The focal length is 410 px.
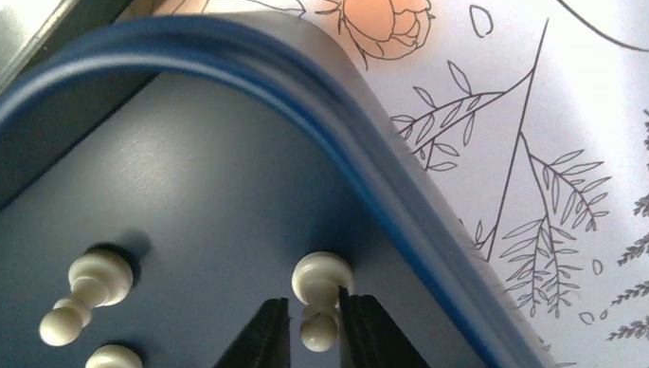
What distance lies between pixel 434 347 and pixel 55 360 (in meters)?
0.119

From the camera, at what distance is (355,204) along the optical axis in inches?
3.91

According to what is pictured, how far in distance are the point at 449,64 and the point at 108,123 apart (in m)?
0.078

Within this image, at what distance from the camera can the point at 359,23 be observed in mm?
85

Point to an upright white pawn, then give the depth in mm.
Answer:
(319,277), 102 mm

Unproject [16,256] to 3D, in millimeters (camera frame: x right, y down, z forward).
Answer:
(-86, 20, 111)

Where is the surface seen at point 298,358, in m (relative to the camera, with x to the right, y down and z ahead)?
(-0.008, 0.051, 0.120)

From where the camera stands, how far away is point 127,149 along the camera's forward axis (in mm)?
95

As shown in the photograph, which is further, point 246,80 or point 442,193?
point 442,193

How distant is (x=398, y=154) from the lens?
90 millimetres

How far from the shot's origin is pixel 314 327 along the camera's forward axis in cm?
9.3

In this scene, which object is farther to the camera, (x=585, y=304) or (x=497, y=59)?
(x=585, y=304)

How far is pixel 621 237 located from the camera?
103 millimetres

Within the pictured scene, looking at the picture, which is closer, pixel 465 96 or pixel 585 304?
pixel 465 96

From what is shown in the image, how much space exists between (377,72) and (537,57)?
0.112 feet

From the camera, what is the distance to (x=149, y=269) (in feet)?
0.361

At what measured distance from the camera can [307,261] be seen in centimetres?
10.3

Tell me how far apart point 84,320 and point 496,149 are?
4.26 inches
